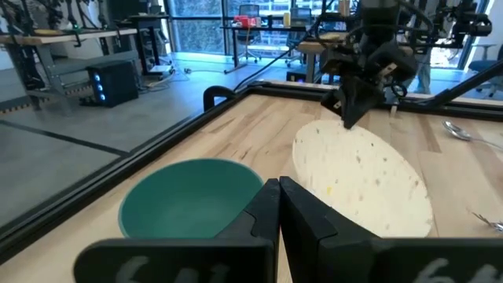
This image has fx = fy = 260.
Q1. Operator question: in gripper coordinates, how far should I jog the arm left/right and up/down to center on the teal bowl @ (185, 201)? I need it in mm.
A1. To line the gripper up with the teal bowl @ (185, 201) in its own frame, it should move 97 mm left and 122 mm down.

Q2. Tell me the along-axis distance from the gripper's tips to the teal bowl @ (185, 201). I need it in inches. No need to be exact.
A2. Along the gripper's pointing direction, the teal bowl @ (185, 201) lies ahead of the fingertips by 7 in.

